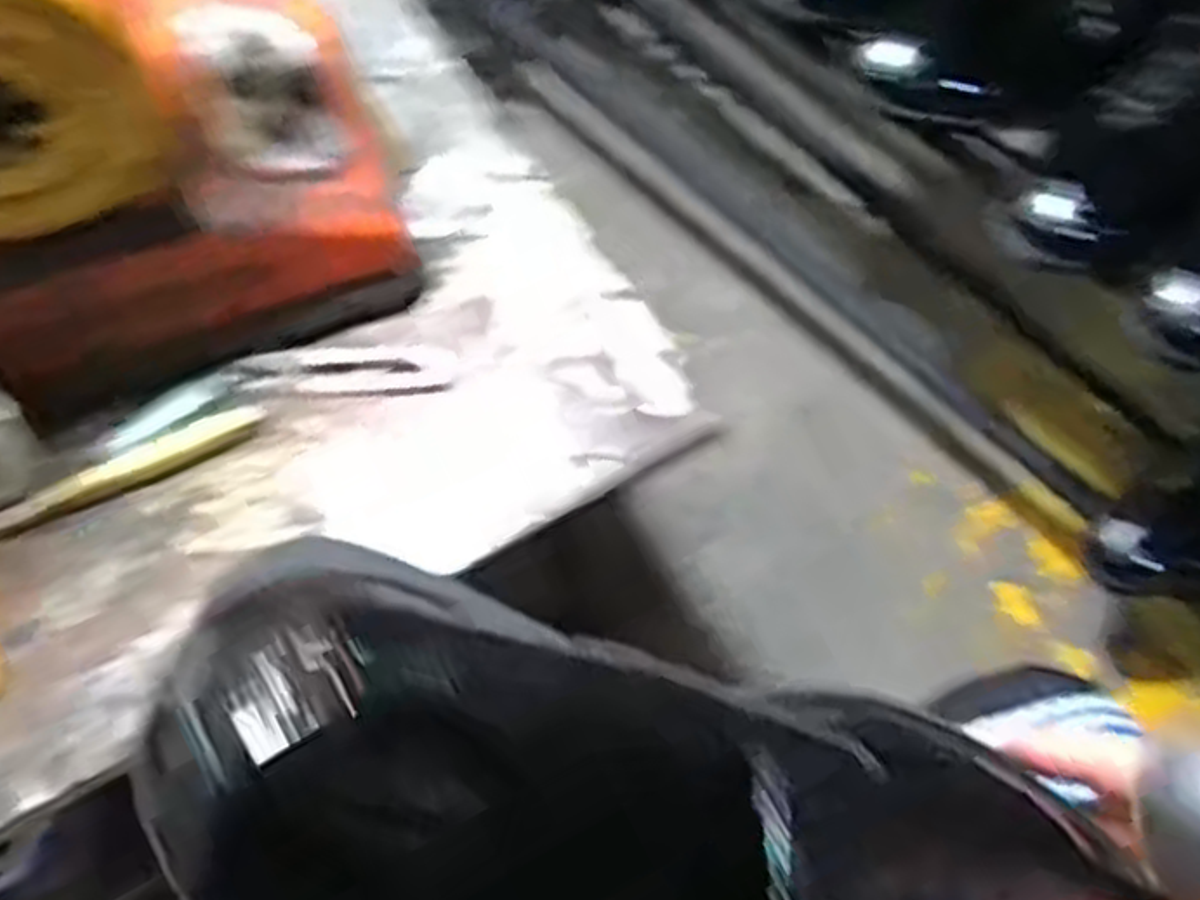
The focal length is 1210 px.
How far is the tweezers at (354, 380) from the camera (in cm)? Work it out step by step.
Opposite edges: (231, 377), (453, 377)
Real size across the view ≈ 11.2 cm
Size in the image = 453 - 231 = 222 px
Depth = focal length × real size / size in the image = 1210 × 11.2 / 222 = 61.0 cm
